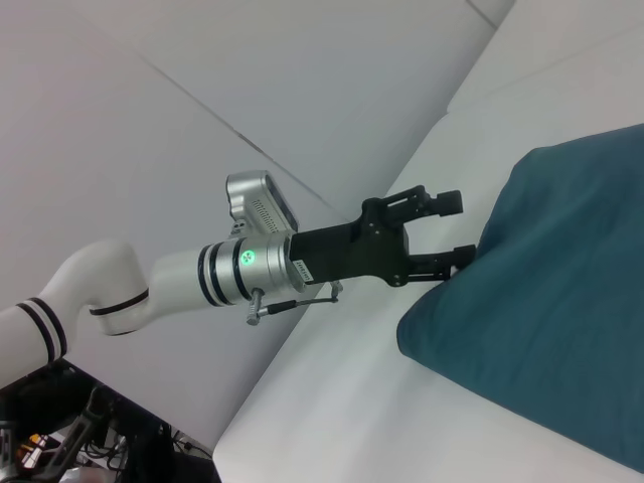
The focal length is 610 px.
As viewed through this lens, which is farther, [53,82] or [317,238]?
[53,82]

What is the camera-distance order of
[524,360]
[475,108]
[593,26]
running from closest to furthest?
[524,360], [593,26], [475,108]

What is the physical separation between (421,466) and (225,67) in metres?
0.667

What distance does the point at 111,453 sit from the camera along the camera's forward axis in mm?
1612

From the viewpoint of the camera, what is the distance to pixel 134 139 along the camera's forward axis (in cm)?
85.9

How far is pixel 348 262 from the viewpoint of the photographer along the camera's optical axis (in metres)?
0.510

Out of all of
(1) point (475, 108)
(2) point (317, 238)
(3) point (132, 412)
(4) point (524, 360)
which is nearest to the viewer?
(4) point (524, 360)

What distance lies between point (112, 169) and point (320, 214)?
0.307m

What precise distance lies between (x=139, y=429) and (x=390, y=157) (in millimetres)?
1020

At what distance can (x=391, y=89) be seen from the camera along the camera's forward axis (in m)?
0.963

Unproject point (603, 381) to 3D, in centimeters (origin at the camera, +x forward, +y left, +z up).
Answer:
(31.7, -14.2, -7.1)

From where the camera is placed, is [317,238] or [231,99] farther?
[231,99]

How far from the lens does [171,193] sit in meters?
0.871

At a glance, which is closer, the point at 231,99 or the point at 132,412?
the point at 231,99

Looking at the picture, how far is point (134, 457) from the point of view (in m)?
1.587

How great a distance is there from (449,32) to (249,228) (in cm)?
58.4

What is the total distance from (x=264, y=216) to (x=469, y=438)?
284 millimetres

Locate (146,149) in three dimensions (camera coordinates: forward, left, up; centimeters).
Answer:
(86.3, 25.6, 13.4)

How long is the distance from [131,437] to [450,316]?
1291 mm

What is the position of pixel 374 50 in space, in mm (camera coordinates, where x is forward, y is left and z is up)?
(953, -73, 301)

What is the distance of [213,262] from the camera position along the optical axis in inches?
21.43

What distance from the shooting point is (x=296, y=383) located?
716mm

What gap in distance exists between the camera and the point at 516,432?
0.355 m
